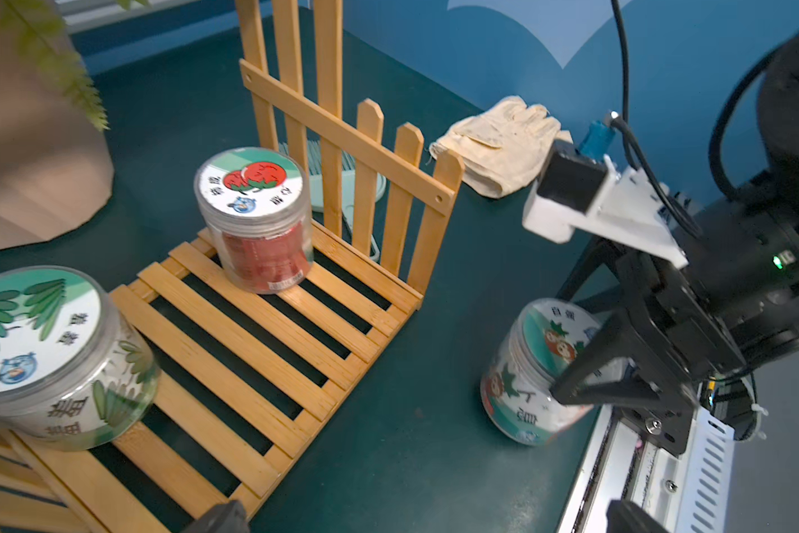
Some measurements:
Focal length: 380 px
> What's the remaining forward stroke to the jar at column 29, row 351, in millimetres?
104 mm
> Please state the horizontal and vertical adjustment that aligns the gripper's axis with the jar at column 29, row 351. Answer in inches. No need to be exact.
left: 8 in; down: 1 in
